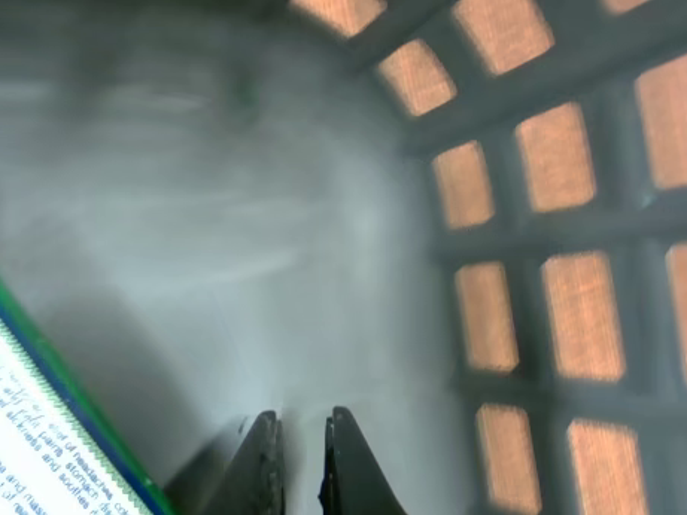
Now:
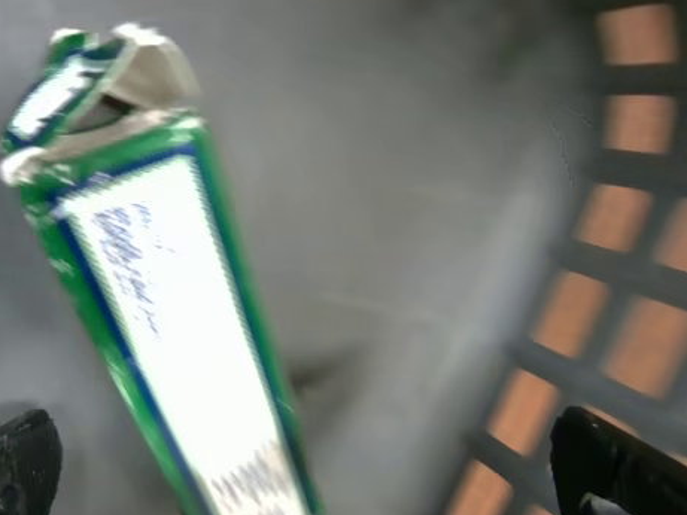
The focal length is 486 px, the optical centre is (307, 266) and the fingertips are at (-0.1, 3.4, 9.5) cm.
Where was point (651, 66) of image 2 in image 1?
[375, 22]
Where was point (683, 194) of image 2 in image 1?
[510, 123]
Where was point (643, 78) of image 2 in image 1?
[381, 37]
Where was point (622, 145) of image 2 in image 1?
[419, 107]
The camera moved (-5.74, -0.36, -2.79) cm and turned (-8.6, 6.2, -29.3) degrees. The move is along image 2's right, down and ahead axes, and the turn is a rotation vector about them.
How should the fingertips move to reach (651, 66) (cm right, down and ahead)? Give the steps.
Same point in image 1: (375, 22)
Lens distortion: small
Without the rotation = (375, 22) rotated by (8.6, -6.2, 29.3) degrees = (463, -9)
Shift in x = 463 - 651 = -188 px
Pixels from centre = 463 - 307 = 156 px
Depth = (focal length * move right - pixels from centre * move ahead) / shift = (486 * (-5.74) - 156 * (-2.79)) / (-188) = (-2789.64 - (-435.24)) / (-188) = -2354.4 / (-188) = 12.5 cm
Right of the camera: about 9.0 cm
Down from the camera: about -5.3 cm
Offset = (right, down, depth) - fingertips = (9.0, -5.3, 12.5) - (-0.1, 3.4, 9.5) = (9.1, -8.7, 3.0) cm
Between the fingers? no
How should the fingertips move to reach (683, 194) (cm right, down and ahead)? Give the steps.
Same point in image 1: (510, 123)
Lens distortion: small
Without the rotation = (510, 123) rotated by (8.6, -6.2, 29.3) degrees = (520, 158)
Shift in x = 520 - 683 = -163 px
Pixels from centre = 520 - 307 = 213 px
Depth = (focal length * move right - pixels from centre * move ahead) / shift = (486 * (-5.74) - 213 * (-2.79)) / (-163) = (-2789.64 - (-594.27)) / (-163) = -2195.37 / (-163) = 13.5 cm
Right of the camera: about 10.6 cm
Down from the camera: about -2.0 cm
Offset = (right, down, depth) - fingertips = (10.6, -2.0, 13.5) - (-0.1, 3.4, 9.5) = (10.7, -5.4, 4.0) cm
Between the fingers? no
